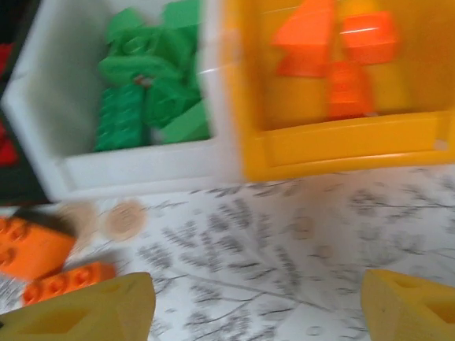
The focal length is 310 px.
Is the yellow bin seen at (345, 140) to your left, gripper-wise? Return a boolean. false
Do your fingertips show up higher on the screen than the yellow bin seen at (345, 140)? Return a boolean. false
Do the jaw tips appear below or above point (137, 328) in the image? above
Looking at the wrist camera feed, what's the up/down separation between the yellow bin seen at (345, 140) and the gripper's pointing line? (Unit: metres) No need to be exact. up 0.02
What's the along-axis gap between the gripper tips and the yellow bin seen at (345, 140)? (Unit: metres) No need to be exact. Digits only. 0.08
